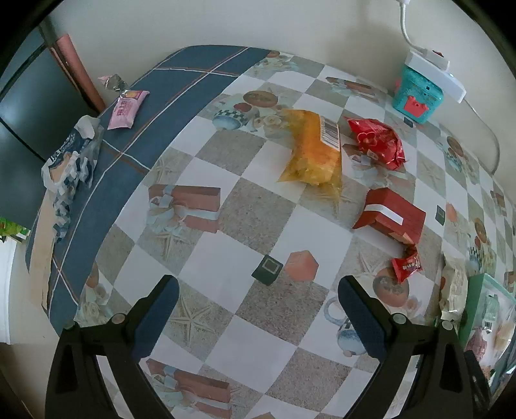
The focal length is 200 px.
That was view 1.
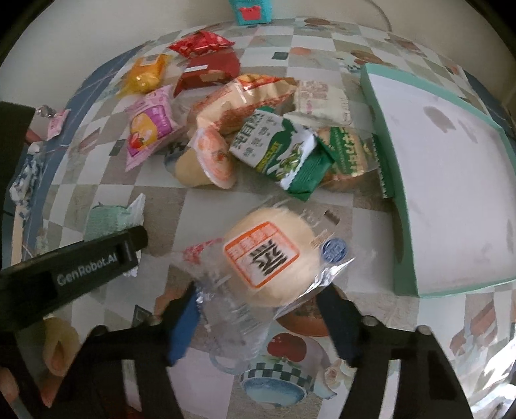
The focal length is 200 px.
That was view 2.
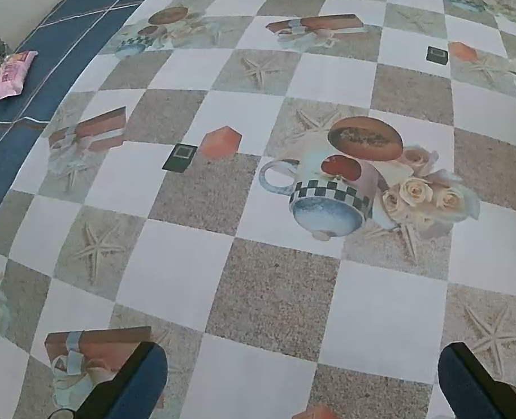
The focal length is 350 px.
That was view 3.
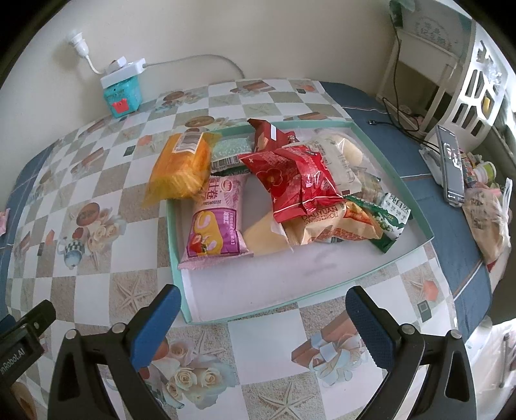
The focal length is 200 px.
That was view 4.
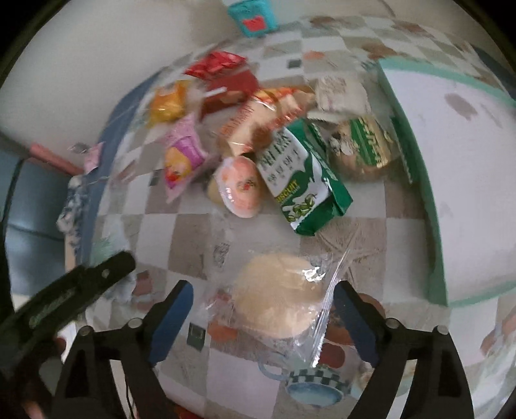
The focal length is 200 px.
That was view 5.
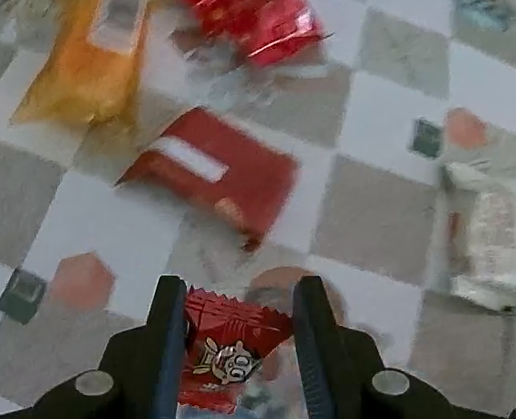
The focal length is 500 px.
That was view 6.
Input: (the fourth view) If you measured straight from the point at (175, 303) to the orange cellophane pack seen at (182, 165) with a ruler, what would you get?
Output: About 11.6 cm, straight-line.
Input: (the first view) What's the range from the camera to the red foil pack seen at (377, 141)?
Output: 18.7 cm.
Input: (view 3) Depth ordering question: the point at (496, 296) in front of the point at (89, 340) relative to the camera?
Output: yes
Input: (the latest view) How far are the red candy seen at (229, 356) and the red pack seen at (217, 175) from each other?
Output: Around 11.7 cm.
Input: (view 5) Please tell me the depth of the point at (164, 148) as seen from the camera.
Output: It's roughly 18.0 cm from the lens.
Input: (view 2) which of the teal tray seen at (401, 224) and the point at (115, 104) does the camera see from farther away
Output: The point at (115, 104) is more distant.
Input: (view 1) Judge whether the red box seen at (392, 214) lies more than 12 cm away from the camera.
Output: yes
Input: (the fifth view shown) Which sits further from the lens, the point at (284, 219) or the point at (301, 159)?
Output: It's the point at (284, 219).
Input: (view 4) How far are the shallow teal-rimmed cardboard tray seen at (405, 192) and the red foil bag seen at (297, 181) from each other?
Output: Looks like 18.1 cm.
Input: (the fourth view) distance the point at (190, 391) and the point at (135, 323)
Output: ~11.9 cm
